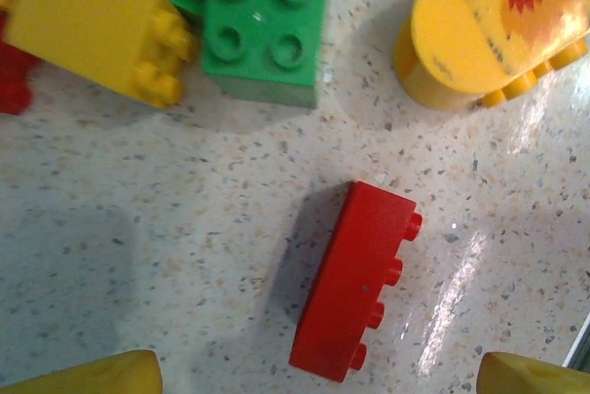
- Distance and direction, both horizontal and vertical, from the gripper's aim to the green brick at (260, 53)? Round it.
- I'd say 0.02 m to the left and 0.07 m up.
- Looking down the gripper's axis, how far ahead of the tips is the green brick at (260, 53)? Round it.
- It's 0.05 m.
